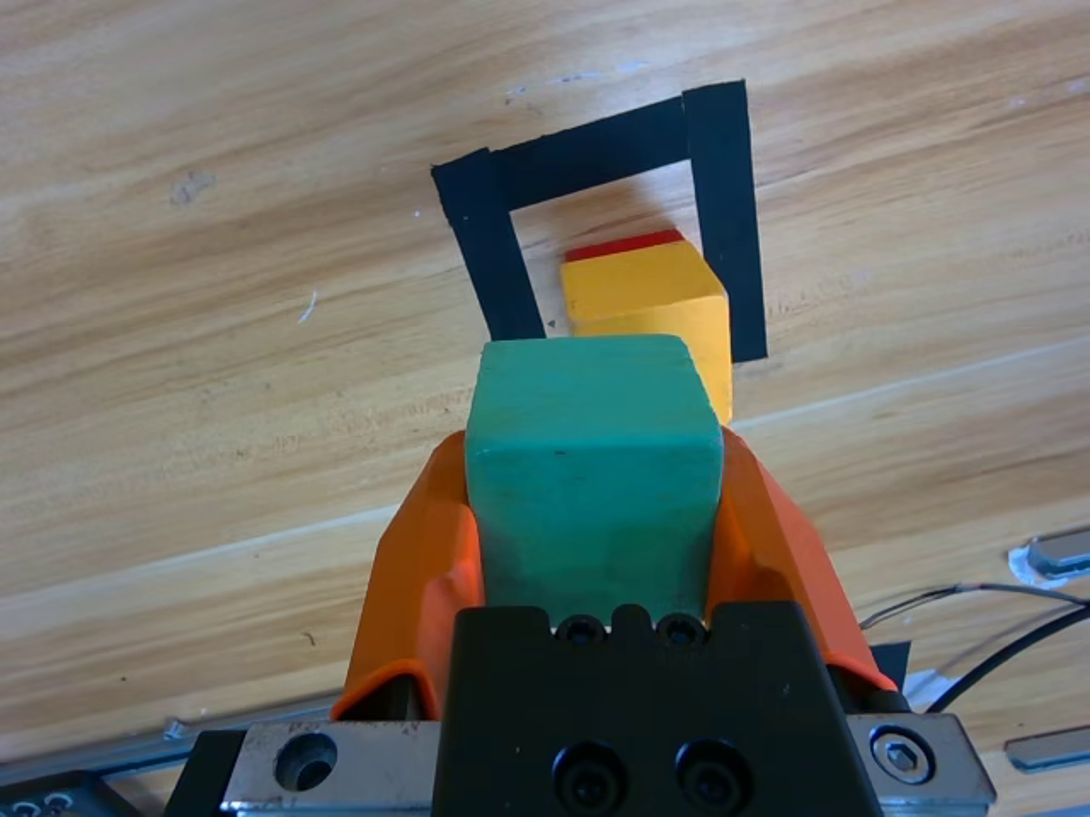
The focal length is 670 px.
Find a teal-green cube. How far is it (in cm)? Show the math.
Position in the image: (591, 434)
Edges: (469, 485), (721, 472)
Size in the image = √((721 − 469)² + (485 − 472)²) = 252 px
Real size ≈ 4.0 cm
Depth = focal length × real size ÷ size in the image = 670 × 4.0 ÷ 252 = 10.6 cm
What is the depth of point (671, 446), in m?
0.105
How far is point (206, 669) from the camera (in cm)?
34.7
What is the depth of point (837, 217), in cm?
23.3
